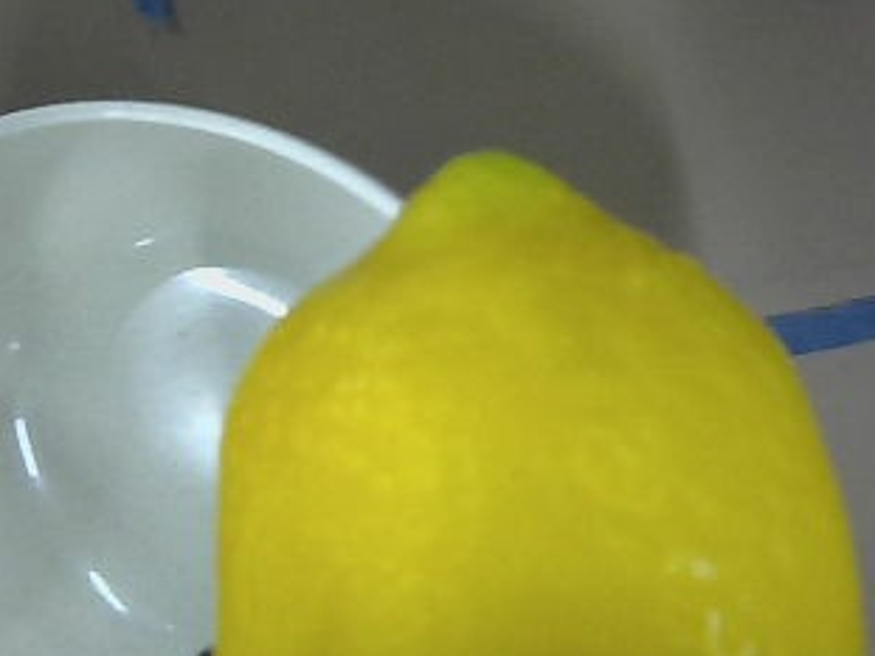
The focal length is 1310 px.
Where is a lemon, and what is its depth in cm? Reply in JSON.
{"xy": [541, 556], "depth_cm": 11.6}
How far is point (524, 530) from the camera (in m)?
0.116
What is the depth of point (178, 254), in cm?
28.3
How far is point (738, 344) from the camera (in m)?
0.131
